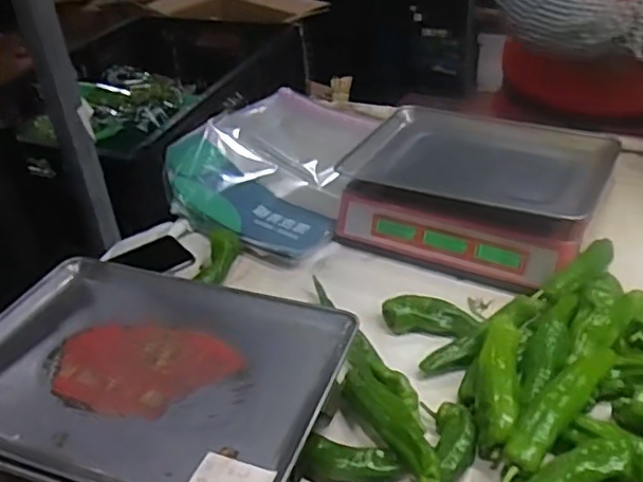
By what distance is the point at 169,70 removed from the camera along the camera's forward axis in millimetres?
1443

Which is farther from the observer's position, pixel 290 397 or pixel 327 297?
pixel 327 297

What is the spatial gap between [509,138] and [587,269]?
24.9cm

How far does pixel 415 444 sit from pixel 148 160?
0.55 m

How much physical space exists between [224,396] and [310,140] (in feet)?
2.06

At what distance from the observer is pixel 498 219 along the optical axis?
78.2 centimetres

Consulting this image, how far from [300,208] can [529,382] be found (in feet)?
1.45

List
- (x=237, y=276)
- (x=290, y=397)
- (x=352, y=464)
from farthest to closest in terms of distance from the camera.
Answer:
(x=237, y=276) > (x=352, y=464) > (x=290, y=397)

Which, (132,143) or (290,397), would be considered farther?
(132,143)

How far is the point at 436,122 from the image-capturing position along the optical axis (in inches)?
38.46

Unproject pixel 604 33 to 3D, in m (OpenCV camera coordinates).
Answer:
(0.390, -0.286, 0.889)

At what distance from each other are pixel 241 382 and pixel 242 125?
2.038 ft

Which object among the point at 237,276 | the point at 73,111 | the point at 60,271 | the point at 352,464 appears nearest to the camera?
the point at 352,464

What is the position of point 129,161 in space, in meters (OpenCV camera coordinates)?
(-0.256, -0.106, 0.860)

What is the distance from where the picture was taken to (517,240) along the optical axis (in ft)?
2.48

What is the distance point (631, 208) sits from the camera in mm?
919

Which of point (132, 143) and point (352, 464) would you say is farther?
point (132, 143)

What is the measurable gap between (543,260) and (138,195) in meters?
0.53

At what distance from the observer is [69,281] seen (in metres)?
0.68

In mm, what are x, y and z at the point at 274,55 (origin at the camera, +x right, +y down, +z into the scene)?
(-92, -364, 1263)

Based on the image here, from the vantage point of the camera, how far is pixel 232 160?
40.21 inches

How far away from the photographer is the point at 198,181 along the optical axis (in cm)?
97.4

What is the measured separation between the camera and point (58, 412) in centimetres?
53.5
